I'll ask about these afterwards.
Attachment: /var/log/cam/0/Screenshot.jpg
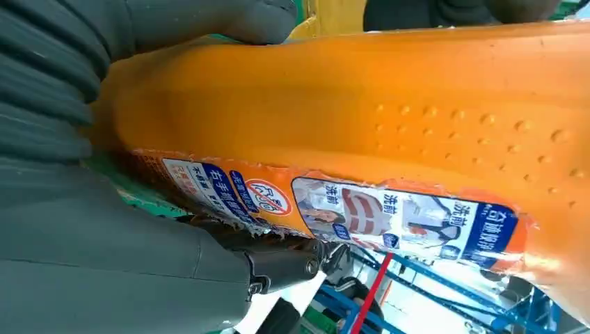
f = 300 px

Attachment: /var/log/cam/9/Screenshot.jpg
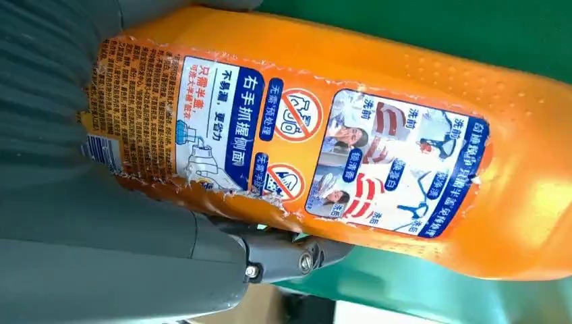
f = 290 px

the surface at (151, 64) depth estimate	93 millimeters
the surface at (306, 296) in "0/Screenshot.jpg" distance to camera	1051 millimeters
